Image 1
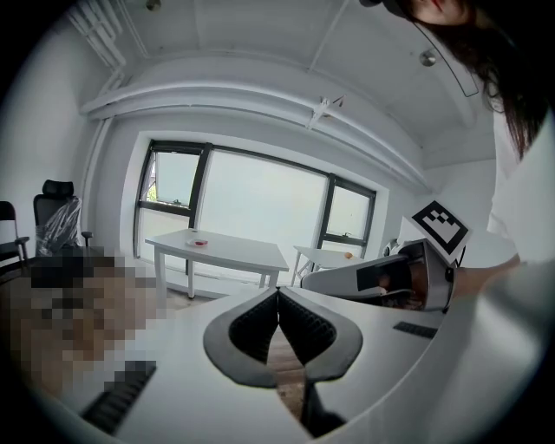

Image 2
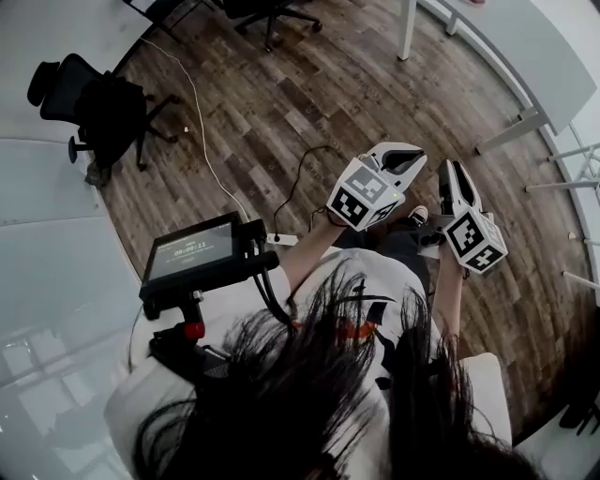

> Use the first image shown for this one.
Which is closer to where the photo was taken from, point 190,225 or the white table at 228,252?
white table at 228,252
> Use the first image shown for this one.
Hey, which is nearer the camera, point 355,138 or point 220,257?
point 220,257
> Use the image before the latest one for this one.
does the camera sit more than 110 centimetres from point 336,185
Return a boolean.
True
